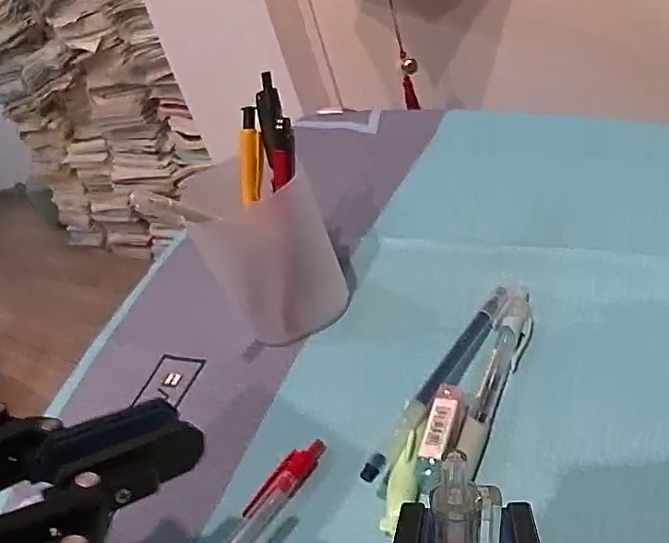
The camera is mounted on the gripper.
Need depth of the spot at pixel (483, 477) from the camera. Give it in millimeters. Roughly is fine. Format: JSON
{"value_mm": 233}
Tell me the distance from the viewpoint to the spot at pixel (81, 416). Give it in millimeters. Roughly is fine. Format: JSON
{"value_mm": 356}
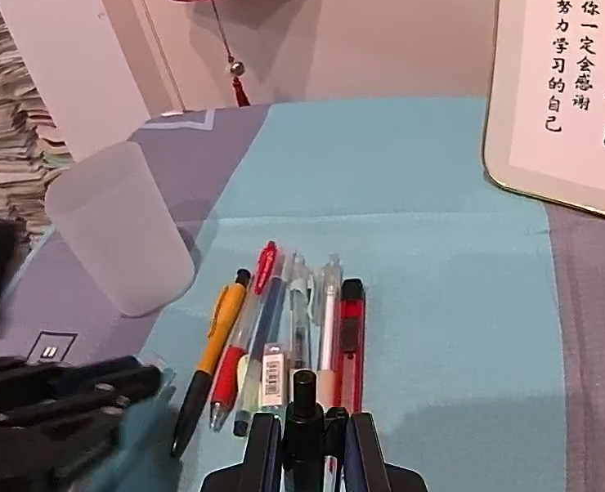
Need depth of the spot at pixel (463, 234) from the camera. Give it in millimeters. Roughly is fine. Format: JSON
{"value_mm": 321}
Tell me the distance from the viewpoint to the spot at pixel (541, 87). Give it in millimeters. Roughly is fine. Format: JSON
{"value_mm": 306}
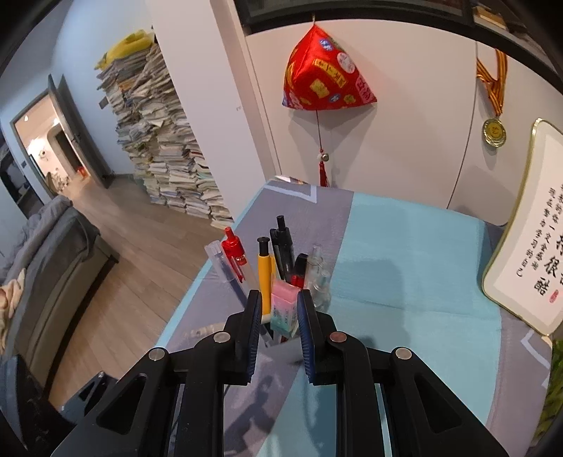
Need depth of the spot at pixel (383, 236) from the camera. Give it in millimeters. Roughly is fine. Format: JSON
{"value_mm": 284}
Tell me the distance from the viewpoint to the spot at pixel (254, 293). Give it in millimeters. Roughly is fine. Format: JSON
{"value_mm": 115}
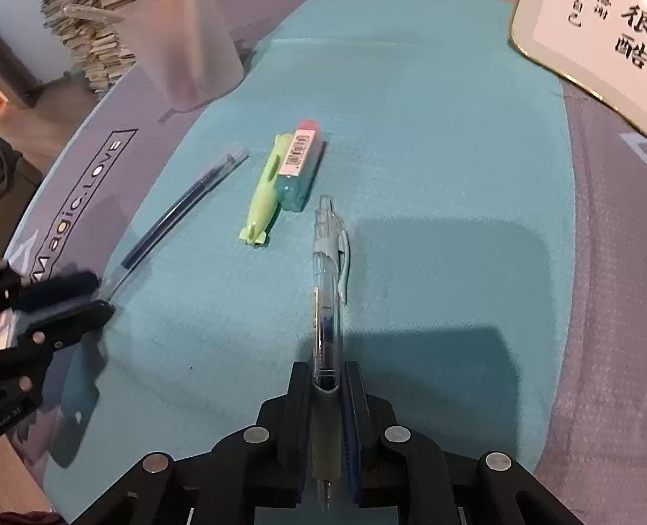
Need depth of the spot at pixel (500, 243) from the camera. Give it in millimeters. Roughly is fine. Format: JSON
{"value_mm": 142}
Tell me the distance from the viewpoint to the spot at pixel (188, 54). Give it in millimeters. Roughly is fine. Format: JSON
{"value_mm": 180}
